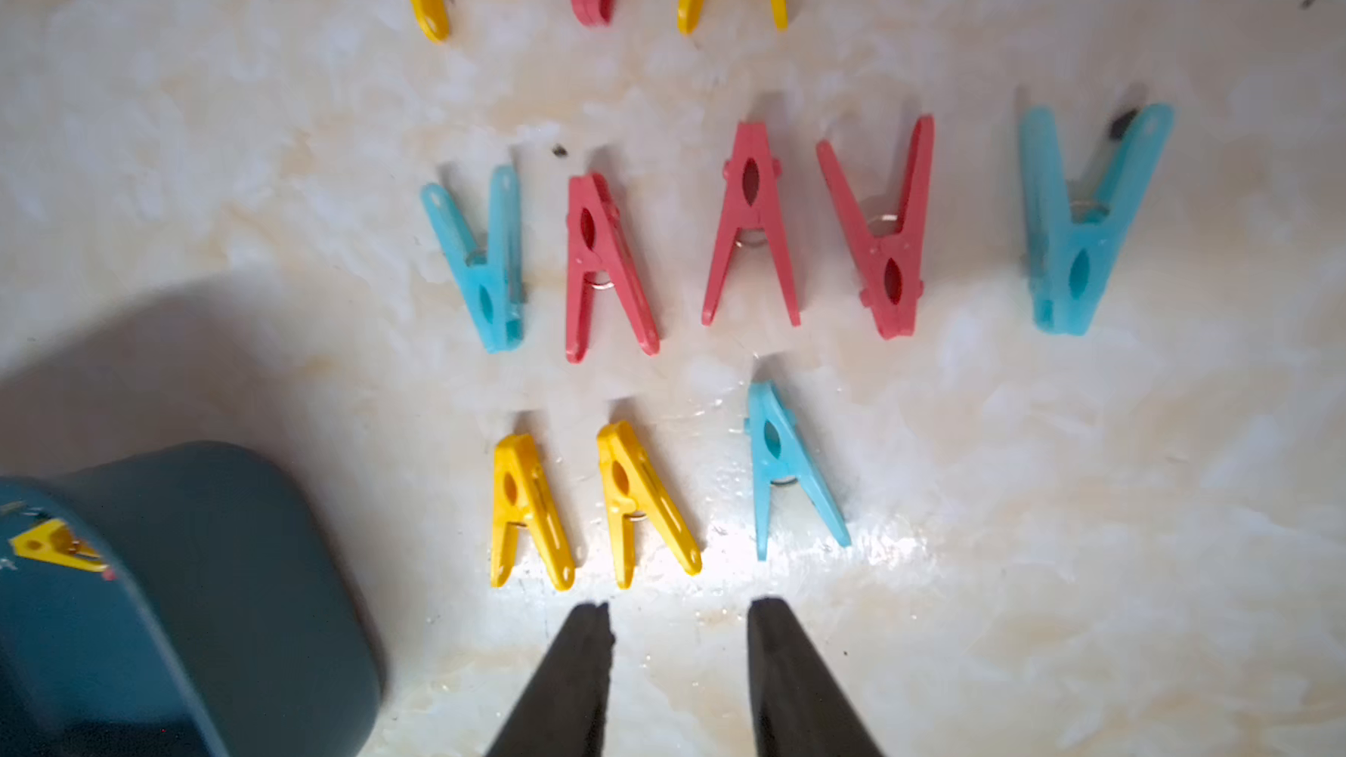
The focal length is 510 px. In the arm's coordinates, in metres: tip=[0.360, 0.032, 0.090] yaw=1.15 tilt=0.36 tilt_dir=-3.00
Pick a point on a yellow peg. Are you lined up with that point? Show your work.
Yellow peg: at (635, 494)
Spot straight below the gripper: (720, 470)
Offset right in the image ≈ -0.028 m
Offset up in the image ≈ -0.006 m
Image right, in the arm's axes = (cos(yaw), sin(yaw)) = (cos(1.15), sin(1.15)) = (0.408, 0.913)
Image up, in the arm's axes = (-sin(yaw), cos(yaw)) = (-0.913, 0.408)
Move = offset right * image right + offset up * image up = -0.028 * (0.408, 0.913) + (-0.006) * (-0.913, 0.408) = (-0.006, -0.028) m
Goal = tip + move = (0.360, 0.032) + (-0.006, -0.028) = (0.354, 0.004) m
Length of the move = sqrt((-0.006)^2 + (-0.028)^2) = 0.029 m
Lined up (within 0.02 m)? 0.029 >= 0.02, so no
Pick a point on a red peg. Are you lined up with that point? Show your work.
Red peg: at (887, 257)
Spot straight below the gripper: (720, 470)
Offset right in the image ≈ 0.046 m
Offset up in the image ≈ 0.068 m
Image right, in the arm's axes = (cos(yaw), sin(yaw)) = (cos(1.15), sin(1.15)) = (0.408, 0.913)
Image up, in the arm's axes = (-sin(yaw), cos(yaw)) = (-0.913, 0.408)
Move = offset right * image right + offset up * image up = 0.046 * (0.408, 0.913) + 0.068 * (-0.913, 0.408) = (-0.043, 0.070) m
Goal = tip + move = (0.360, 0.032) + (-0.043, 0.070) = (0.317, 0.102) m
Length of the move = sqrt((-0.043)^2 + 0.070^2) = 0.082 m
Lined up (within 0.02 m)? 0.082 >= 0.02, so no
